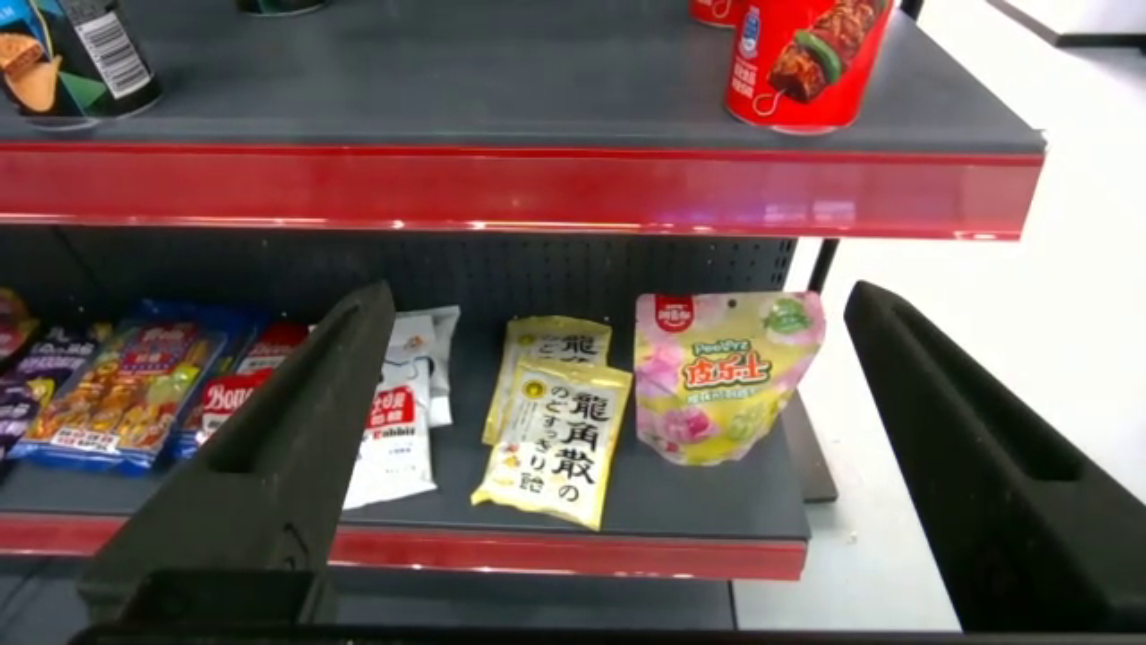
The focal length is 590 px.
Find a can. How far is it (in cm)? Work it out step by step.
Pixel: (806, 47)
Edge pixels: (734, 51), (870, 71)
Size in the image = sqrt((870 - 734)^2 + (71 - 51)^2) = 137 px
Actual size ≈ 6.0 cm
Depth = focal length * actual size / size in the image = 590 * 6.0 / 137 = 25.8 cm
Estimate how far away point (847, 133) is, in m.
0.274
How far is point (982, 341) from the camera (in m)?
1.537
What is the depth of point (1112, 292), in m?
1.655
